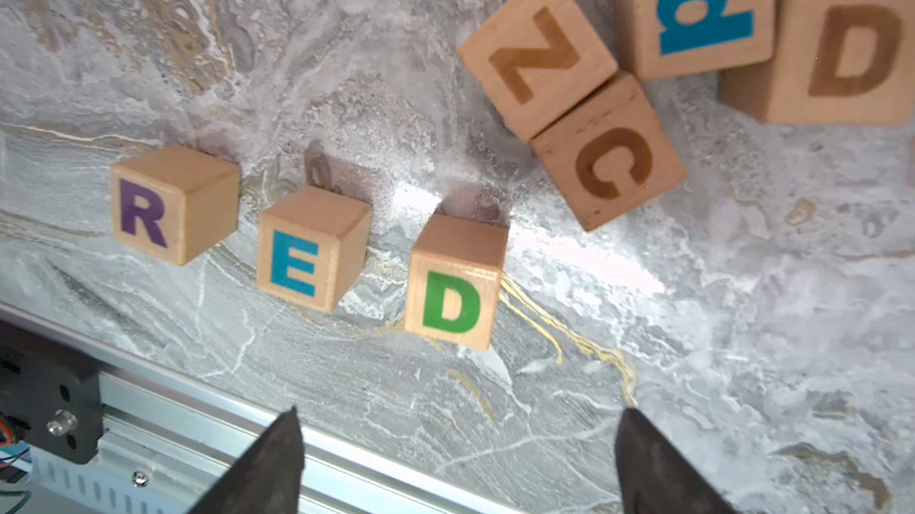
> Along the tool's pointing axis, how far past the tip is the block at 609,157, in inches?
Around 1.6 inches.
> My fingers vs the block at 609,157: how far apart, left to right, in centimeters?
Right 4.0 centimeters.
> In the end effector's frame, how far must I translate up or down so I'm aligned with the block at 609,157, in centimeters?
Up 4.7 centimeters.
